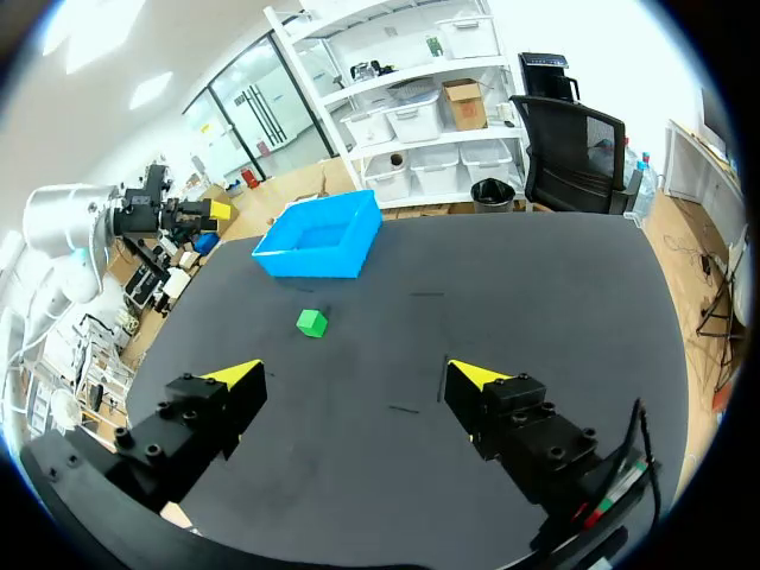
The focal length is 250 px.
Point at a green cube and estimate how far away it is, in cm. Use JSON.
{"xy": [312, 323], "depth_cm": 34.7}
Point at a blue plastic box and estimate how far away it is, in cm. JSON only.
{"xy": [321, 238], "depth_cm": 54.3}
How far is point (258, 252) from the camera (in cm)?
48.1
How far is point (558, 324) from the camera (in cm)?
23.2
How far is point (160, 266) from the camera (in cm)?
210.3
